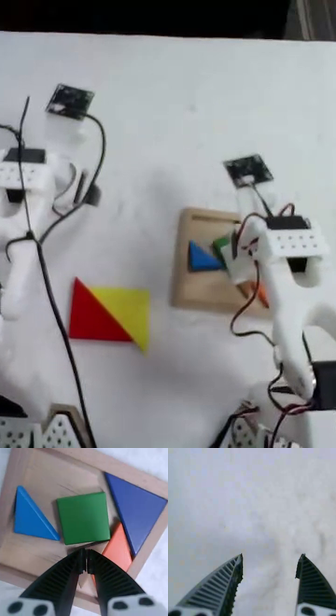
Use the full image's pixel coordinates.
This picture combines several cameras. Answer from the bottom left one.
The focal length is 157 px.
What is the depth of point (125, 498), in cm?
10.8
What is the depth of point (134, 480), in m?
0.105
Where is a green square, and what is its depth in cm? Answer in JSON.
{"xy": [83, 517], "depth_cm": 11.3}
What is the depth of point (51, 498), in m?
0.116
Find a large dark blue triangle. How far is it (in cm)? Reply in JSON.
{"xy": [135, 507], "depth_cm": 11.0}
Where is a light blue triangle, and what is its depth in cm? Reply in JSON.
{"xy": [31, 517], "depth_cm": 11.5}
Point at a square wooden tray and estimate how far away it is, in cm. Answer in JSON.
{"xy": [6, 536], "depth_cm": 12.5}
